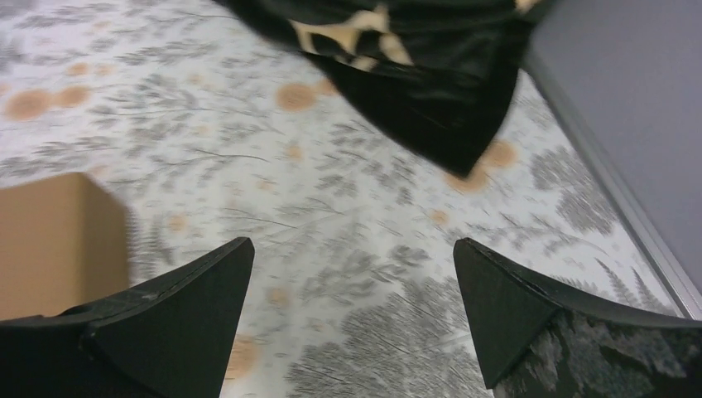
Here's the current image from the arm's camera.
(1) From the tips of the fingers, how far forward along the approach axis is the box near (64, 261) (millimetres)?
Solution: ~31mm
(2) The box sits on which side of the fingers, left or right?
Solution: left
